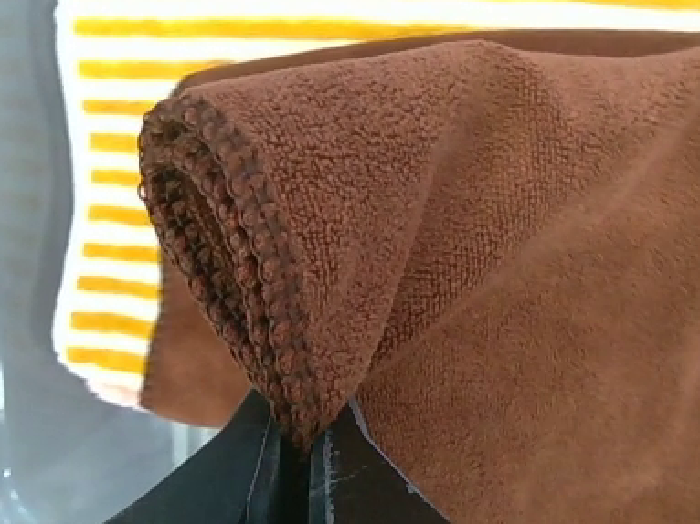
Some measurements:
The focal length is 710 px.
What distance separates pixel (35, 506) from the camera in meters? A rough figure will do. Just the number.
0.32

Kindly provide the distance between pixel (209, 115) and pixel (35, 506). I need it in meters. A rough figure will do. Just the number.
0.27

Compute the depth of pixel (256, 119) in camera coordinates. I need it in meters. A rough figure will do. Just the number.
0.11

is the camera less than 0.2m away from pixel (209, 115)
True or false?
True.

What's the additional depth of pixel (31, 95) compared with pixel (205, 263) in meters? A rough figure will do. Just the number.
0.18

I'd like the distance from the camera to pixel (212, 289). I need it in meters. A rough figure will do. Just the number.
0.12

Estimate, in the real 3D scene, the distance from pixel (212, 289) to pixel (152, 75). I need it in meters. A rough figure will do. Just the number.
0.19

